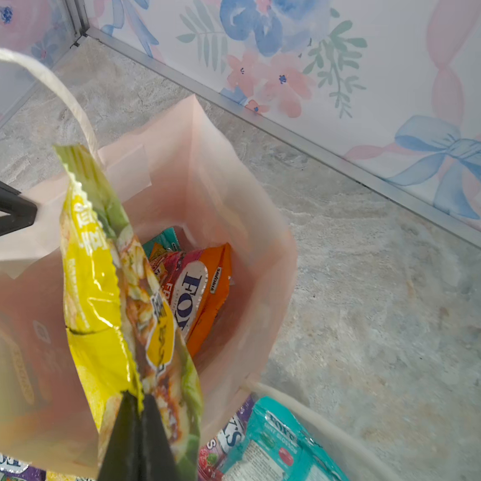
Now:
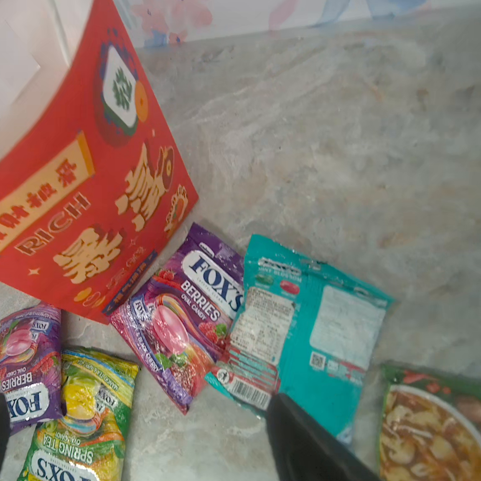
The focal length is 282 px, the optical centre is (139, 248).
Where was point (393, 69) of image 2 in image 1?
[431, 274]
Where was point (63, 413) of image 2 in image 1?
[42, 480]
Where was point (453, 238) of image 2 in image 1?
[416, 456]
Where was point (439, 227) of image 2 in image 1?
[410, 442]
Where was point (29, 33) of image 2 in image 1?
[158, 156]
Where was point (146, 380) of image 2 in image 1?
hidden
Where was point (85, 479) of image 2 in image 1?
out of view
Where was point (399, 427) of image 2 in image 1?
out of view
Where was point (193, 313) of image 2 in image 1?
hidden
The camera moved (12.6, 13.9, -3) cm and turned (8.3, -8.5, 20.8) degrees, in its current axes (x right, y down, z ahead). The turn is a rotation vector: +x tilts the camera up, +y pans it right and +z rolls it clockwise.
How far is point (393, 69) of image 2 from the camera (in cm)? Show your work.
Same point in image 1: (431, 274)
Lens distortion: small, but non-square pixels can throw off triangulation
Depth by eye ≈ 35.1 cm
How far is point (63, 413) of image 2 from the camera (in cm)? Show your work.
Same point in image 1: (42, 480)
Lens distortion: small, but non-square pixels can throw off triangulation
Depth by eye ≈ 32.9 cm
